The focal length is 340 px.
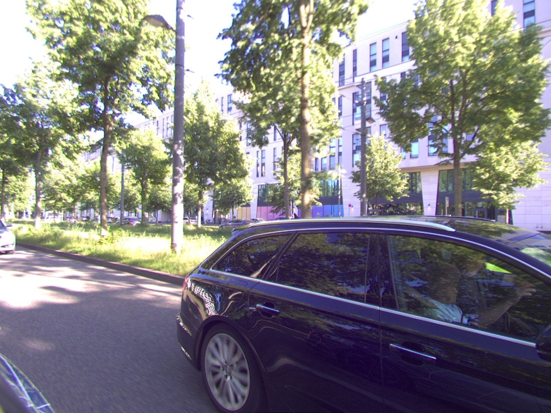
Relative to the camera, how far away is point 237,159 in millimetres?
28784

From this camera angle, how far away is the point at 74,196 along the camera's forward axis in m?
47.7

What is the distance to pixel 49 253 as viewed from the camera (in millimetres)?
13518

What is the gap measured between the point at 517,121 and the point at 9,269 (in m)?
18.5

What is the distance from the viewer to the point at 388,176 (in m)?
29.4

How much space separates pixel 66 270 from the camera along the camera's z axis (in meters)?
9.42

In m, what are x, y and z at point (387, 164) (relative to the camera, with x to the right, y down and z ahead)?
(9.69, -3.52, 29.24)

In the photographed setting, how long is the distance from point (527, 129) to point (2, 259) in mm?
20152

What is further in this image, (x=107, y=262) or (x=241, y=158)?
(x=241, y=158)

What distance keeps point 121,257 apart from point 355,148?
38.6m

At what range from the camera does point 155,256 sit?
1066cm

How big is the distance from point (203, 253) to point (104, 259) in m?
3.17

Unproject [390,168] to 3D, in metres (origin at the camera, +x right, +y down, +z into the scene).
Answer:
(10.01, -3.19, 29.53)

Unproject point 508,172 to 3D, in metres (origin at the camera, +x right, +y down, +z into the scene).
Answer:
(15.46, -2.19, 22.26)

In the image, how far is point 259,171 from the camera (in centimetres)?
5998

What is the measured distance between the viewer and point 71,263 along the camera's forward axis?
430 inches

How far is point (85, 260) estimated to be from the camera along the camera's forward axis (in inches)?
430

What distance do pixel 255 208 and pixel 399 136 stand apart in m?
44.2

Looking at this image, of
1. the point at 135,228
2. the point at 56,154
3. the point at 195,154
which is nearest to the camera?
the point at 56,154

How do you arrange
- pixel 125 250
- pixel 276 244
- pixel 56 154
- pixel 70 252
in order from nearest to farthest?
1. pixel 125 250
2. pixel 70 252
3. pixel 276 244
4. pixel 56 154

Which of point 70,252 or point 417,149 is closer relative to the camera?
point 70,252

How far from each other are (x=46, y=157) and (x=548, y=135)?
1037 inches

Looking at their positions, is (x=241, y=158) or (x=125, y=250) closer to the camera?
(x=125, y=250)
